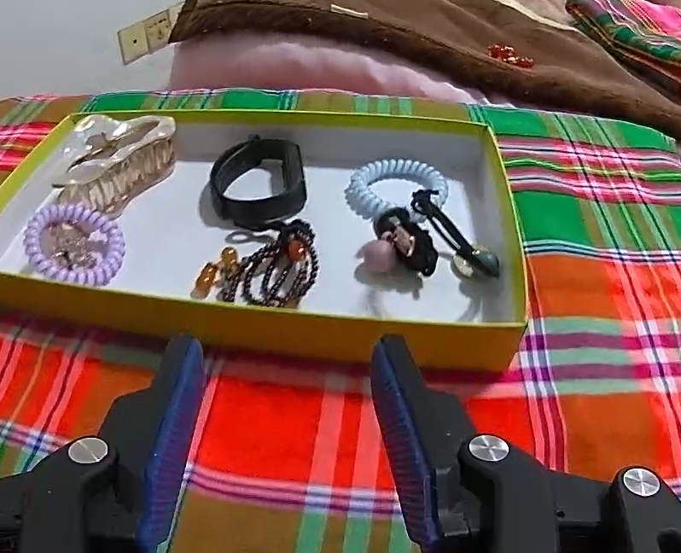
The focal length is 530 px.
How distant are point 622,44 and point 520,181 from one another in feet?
1.416

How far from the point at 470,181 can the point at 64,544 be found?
0.943ft

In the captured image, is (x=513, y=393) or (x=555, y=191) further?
(x=555, y=191)

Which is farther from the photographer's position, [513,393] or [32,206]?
[32,206]

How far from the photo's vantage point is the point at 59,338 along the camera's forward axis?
0.223 m

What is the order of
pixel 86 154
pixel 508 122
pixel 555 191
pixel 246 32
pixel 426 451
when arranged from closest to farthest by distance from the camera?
1. pixel 426 451
2. pixel 86 154
3. pixel 555 191
4. pixel 508 122
5. pixel 246 32

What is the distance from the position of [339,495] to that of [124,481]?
4.76 inches

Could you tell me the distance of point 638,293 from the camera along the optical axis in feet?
0.797

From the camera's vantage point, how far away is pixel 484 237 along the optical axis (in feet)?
0.882

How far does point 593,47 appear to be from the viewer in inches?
22.29

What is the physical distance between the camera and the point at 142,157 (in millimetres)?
282

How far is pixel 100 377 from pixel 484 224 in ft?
0.673

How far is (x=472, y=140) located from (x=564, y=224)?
0.242ft

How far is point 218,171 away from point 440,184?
0.415 ft

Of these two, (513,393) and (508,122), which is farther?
(508,122)

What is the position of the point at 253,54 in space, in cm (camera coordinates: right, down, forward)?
(-8.6, -22.7, 50.0)

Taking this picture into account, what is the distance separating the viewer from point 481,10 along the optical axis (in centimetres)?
58.1

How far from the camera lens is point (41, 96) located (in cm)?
40.3

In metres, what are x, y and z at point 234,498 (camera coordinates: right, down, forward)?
(-0.036, 0.082, 0.177)

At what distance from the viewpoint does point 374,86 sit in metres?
0.477

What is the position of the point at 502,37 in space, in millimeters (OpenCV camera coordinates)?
(196, -272, 550)

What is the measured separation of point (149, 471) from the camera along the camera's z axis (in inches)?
2.95

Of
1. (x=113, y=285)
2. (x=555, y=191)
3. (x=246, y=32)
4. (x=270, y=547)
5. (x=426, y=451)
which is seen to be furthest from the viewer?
(x=246, y=32)
